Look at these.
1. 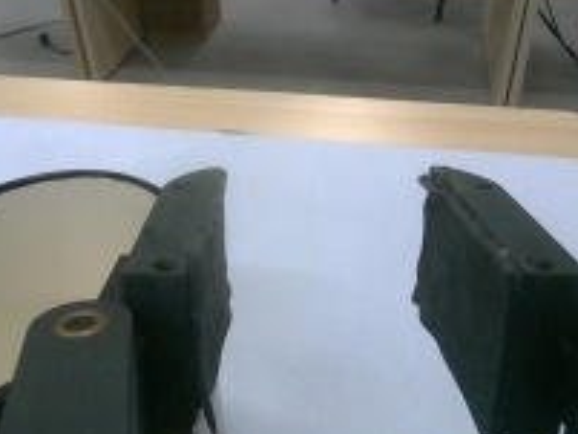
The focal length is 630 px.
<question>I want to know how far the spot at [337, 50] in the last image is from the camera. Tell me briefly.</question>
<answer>202.9 cm or so.</answer>
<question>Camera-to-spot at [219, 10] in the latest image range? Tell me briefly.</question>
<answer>222.8 cm.</answer>
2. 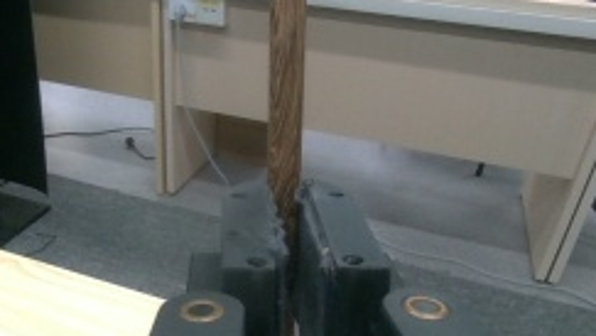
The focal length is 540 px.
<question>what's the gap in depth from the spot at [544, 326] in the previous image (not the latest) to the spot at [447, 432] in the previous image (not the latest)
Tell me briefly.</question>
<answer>Estimated 15.8 cm.</answer>
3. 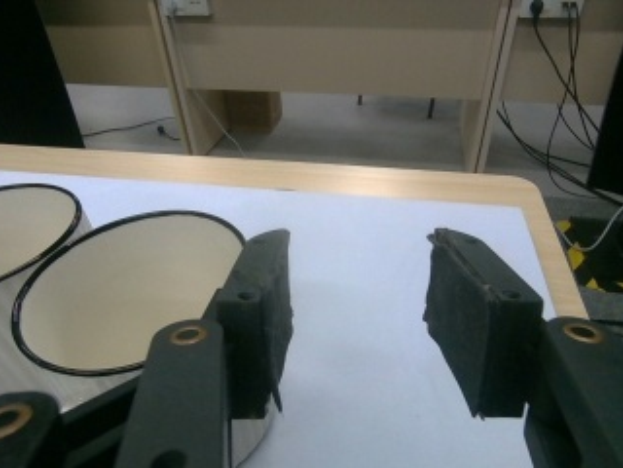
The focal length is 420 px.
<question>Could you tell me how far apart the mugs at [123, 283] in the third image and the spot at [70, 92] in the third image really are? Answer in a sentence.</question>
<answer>That's roughly 305.3 cm.</answer>
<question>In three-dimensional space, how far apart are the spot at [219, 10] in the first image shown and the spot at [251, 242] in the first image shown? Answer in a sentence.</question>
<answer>I'd say 207.7 cm.</answer>
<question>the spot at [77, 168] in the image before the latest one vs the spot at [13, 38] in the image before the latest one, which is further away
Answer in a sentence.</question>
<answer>The spot at [77, 168] in the image before the latest one is more distant.</answer>
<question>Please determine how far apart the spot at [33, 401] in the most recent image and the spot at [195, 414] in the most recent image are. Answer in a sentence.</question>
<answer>I'd say 2.2 cm.</answer>
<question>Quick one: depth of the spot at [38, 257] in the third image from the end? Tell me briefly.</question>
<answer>Depth: 20.5 cm.</answer>
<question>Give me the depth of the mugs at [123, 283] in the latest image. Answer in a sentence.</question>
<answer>The camera is 20.0 cm from the mugs at [123, 283] in the latest image.</answer>
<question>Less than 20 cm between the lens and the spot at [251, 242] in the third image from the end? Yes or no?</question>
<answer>no</answer>
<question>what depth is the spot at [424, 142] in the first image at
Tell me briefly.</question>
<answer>Maybe 41.3 cm.</answer>
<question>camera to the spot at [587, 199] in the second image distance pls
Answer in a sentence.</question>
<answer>The camera is 146.3 cm from the spot at [587, 199] in the second image.</answer>
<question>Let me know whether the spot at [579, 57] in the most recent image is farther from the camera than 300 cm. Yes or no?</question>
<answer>no</answer>
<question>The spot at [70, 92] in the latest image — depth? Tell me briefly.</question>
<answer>Approximately 272.7 cm.</answer>
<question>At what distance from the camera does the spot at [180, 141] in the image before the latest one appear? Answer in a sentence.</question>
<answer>It's 178.2 cm away.</answer>
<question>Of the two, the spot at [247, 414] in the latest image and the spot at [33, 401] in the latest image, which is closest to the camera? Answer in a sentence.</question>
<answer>The spot at [33, 401] in the latest image is closer to the camera.</answer>
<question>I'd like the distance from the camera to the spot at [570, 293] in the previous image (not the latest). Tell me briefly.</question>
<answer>156.0 cm or so.</answer>
